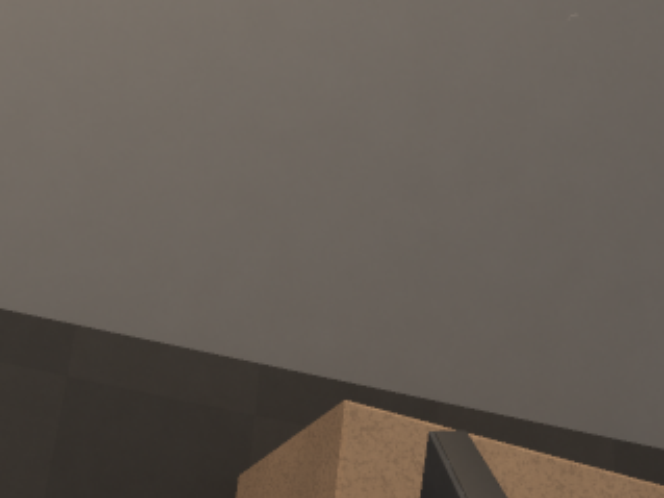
Report the depth value at the spot at pixel (529, 171).
[A] 32.7 cm
[B] 22.4 cm
[A] 32.7 cm
With the spot at pixel (275, 492) as zero, what's the depth of the spot at pixel (300, 296)?
[A] 4.0 cm
[B] 6.2 cm
[C] 9.6 cm
[B] 6.2 cm
what is distance between the spot at pixel (113, 340) and the spot at pixel (169, 365)
1.6 cm.
How far does the camera sit from the spot at pixel (113, 340)?
[A] 14.4 cm
[B] 25.6 cm
[B] 25.6 cm
Depth reading at the spot at pixel (213, 15)?
[A] 31.0 cm
[B] 20.3 cm
[C] 47.3 cm
[A] 31.0 cm
How much is the distance from the spot at pixel (529, 171) to the spot at pixel (275, 492)?
[A] 8.8 cm
[B] 14.9 cm
[B] 14.9 cm
